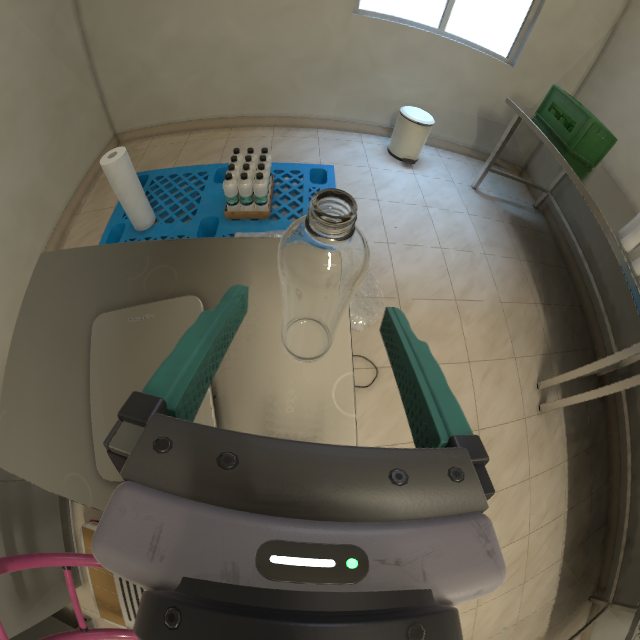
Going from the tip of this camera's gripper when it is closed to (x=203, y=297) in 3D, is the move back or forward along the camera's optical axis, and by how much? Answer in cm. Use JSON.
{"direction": "forward", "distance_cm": 18.6}

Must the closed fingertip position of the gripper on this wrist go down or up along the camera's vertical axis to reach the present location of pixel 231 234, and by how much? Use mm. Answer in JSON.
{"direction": "up", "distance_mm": 369}

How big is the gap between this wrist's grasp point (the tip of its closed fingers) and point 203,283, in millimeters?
252

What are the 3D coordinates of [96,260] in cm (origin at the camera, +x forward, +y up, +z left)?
(35.8, 9.7, 36.3)

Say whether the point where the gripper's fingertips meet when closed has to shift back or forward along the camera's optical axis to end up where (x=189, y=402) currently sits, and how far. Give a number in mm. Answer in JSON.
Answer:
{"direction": "back", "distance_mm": 83}

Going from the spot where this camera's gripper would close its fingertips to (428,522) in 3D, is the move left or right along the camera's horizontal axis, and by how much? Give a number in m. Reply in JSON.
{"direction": "right", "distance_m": 0.024}

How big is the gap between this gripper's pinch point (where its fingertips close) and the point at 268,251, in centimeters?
25.2

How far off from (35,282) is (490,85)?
2614 millimetres

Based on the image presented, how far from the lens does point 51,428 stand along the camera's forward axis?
0.827 feet

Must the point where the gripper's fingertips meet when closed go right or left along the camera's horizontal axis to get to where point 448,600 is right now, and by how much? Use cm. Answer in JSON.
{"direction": "right", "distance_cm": 2.5}

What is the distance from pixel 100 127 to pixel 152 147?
0.505 m

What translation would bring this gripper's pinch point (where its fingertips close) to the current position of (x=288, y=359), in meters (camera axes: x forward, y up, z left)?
(0.168, -0.054, 0.035)

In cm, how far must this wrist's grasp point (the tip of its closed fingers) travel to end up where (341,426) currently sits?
19.5

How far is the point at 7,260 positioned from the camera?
0.811 meters

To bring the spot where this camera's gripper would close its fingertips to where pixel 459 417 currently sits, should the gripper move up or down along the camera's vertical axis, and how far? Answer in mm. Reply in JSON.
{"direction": "down", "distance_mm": 41}

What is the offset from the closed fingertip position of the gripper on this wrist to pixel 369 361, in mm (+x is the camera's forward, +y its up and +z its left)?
(1012, -181, -211)

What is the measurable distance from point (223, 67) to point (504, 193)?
2.323 m

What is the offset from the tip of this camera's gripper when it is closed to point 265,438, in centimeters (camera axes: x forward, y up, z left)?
(-10.8, -3.4, 1.0)

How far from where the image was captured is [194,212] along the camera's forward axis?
1218 mm

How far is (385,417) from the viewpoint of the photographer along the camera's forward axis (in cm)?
109.8
